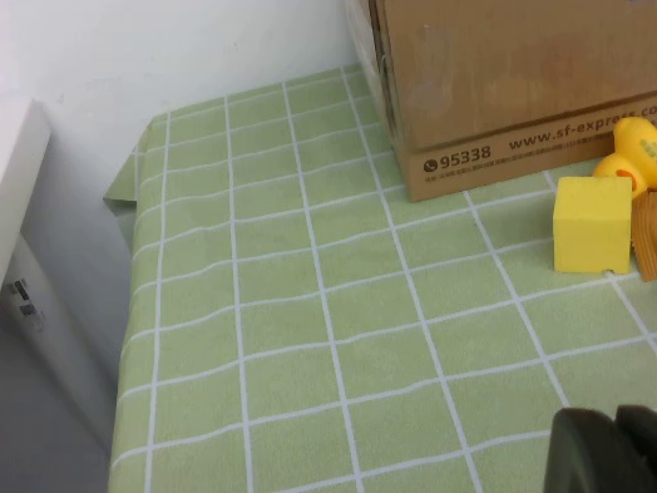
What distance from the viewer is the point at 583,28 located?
0.41 m

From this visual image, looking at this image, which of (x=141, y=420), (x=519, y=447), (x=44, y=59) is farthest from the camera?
(x=44, y=59)

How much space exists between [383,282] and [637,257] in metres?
0.13

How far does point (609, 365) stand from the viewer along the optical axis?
0.36m

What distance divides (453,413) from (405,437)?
2.5cm

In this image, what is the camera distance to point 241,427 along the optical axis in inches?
14.54

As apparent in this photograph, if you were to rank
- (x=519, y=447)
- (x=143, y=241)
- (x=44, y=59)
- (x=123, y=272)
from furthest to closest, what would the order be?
(x=123, y=272), (x=44, y=59), (x=143, y=241), (x=519, y=447)

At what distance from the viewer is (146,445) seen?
37.2 centimetres

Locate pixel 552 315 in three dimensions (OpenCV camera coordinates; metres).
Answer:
(0.113, 0.035, 0.387)

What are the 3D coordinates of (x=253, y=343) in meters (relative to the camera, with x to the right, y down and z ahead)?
(-0.041, 0.053, 0.411)

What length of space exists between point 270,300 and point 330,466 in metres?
0.12

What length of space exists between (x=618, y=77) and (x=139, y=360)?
311 millimetres

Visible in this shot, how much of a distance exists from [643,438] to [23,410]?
0.86 metres

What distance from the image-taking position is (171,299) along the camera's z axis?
45.3 cm

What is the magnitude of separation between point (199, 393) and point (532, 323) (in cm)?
17.4

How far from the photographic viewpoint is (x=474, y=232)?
0.45 metres

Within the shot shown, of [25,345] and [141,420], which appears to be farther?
[25,345]

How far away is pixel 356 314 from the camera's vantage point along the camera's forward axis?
413mm

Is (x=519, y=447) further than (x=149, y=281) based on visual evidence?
No

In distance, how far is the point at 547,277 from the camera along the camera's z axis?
0.41 meters

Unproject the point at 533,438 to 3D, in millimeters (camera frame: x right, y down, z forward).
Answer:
(90, 84, 333)

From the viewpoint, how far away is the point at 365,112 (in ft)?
1.90

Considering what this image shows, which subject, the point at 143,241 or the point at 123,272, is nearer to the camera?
the point at 143,241
